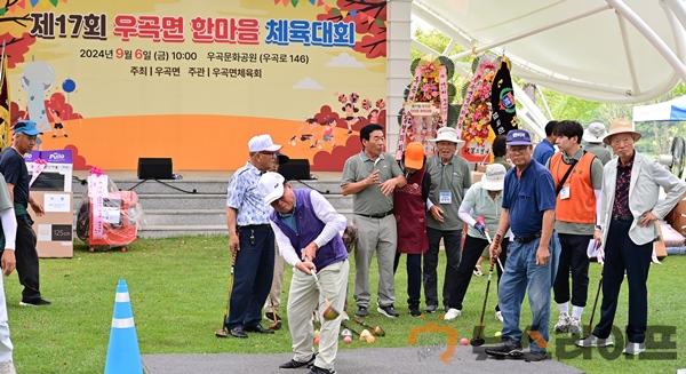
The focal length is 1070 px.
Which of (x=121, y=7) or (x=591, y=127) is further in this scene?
(x=121, y=7)

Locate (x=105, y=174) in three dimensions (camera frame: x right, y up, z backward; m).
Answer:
(-3.85, 0.20, -17.41)

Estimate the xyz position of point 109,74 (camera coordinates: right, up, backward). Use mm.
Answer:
(-4070, 1950, -18672)

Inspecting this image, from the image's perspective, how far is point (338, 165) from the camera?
64.4 ft

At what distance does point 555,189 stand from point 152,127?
11499mm

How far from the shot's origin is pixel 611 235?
8648 millimetres

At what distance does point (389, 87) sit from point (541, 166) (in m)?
11.4

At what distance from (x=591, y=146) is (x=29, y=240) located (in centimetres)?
580

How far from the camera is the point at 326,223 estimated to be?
7648mm

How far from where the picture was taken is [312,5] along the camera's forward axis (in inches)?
760

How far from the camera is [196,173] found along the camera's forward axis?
1922 centimetres

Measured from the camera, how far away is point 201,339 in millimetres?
9156

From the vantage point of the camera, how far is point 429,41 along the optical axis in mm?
56750

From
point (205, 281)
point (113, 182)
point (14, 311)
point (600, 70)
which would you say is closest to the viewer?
point (14, 311)

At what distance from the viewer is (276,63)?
63.1 ft

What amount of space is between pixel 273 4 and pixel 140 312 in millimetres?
9810

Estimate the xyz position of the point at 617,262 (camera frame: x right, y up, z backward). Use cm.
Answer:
(222, -61, -865)

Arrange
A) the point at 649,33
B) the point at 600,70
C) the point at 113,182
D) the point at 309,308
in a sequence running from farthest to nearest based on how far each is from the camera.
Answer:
the point at 600,70 > the point at 649,33 > the point at 113,182 > the point at 309,308

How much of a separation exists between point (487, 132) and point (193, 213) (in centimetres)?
517

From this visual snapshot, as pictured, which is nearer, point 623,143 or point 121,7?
point 623,143

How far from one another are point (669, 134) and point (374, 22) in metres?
38.5

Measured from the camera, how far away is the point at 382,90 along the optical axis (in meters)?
19.6
